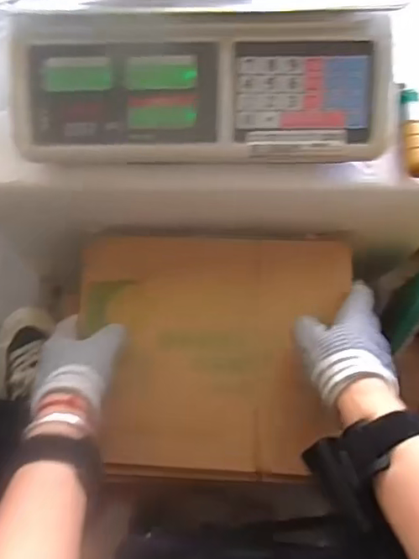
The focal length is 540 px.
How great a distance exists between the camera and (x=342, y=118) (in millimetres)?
459

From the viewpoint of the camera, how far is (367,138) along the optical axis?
1.509ft

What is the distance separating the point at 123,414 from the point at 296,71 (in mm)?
356

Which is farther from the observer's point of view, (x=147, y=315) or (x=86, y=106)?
(x=147, y=315)

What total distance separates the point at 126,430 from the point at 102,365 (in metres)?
0.096

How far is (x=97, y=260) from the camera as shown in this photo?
559mm

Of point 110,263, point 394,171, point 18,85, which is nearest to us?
point 18,85

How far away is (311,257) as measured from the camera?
564 millimetres

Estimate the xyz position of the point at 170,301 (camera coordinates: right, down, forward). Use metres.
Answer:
(-0.042, 0.022, 0.564)

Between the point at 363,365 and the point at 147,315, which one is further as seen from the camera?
the point at 147,315

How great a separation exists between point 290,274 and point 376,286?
0.310 meters

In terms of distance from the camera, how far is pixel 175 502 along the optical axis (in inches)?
23.76

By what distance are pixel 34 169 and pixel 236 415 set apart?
0.311 m

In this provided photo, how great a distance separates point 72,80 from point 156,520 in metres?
0.448

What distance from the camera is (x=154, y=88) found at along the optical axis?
45.0cm

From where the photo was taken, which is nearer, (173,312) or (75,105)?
(75,105)

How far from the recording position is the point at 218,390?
0.563 m

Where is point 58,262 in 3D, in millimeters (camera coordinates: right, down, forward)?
(-221, -26, 776)

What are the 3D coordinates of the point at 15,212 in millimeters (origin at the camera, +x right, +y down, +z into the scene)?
(-194, -67, 523)

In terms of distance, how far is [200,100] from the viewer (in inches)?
17.64

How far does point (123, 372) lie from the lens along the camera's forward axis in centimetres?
54.9

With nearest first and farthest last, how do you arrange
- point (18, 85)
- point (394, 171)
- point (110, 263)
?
point (18, 85) < point (394, 171) < point (110, 263)

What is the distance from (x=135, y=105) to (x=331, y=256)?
0.824 ft
